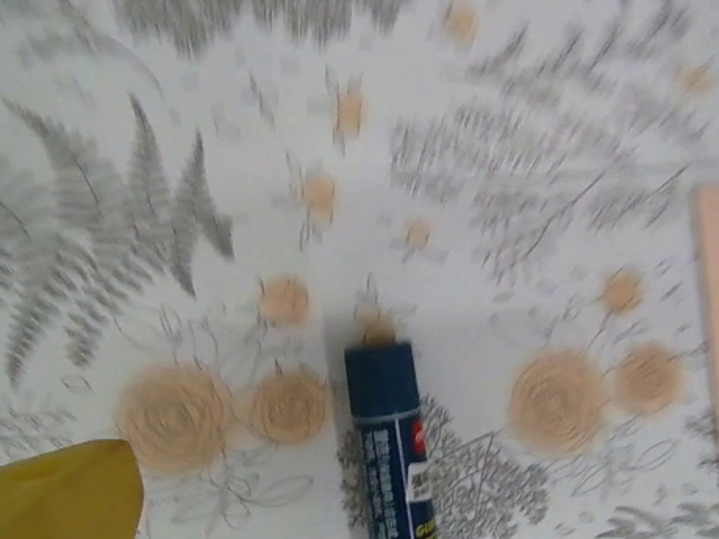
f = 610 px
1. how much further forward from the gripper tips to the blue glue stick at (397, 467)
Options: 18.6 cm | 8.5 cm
8.5 cm
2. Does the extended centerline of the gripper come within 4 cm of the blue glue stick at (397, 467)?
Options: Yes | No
No
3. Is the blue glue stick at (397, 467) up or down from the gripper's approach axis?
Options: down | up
down
